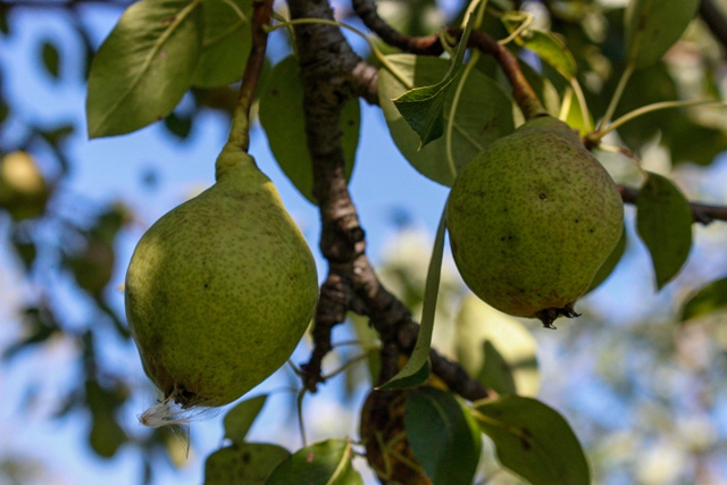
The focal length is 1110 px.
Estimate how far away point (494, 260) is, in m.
0.328
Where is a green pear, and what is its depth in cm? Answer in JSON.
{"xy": [220, 290], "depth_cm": 31.2}
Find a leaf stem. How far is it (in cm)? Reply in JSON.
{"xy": [356, 32], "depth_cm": 39.5}
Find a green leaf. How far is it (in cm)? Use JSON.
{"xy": [427, 319], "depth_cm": 33.8}
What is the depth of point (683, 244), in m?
0.438
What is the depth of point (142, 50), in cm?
41.7
